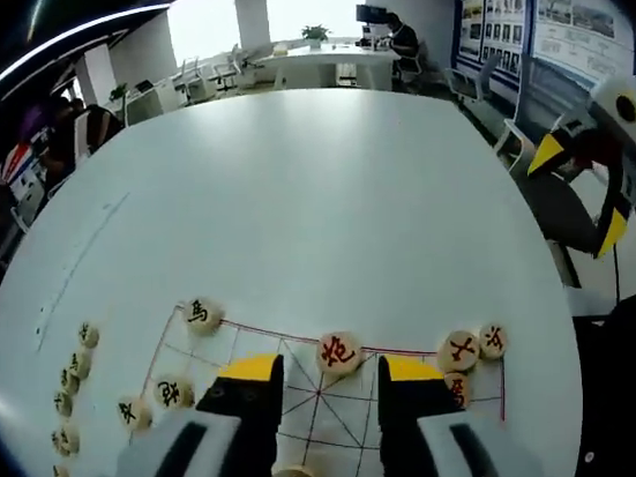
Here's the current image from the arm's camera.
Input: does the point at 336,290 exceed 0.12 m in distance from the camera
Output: Yep.
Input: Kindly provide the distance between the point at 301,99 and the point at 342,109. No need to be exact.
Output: 0.12 m.
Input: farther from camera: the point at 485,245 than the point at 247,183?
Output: Nope.
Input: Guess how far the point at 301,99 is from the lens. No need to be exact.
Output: 0.48 m.
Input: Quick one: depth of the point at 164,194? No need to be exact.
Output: 0.28 m.
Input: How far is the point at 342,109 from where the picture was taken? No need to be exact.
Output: 0.42 m.
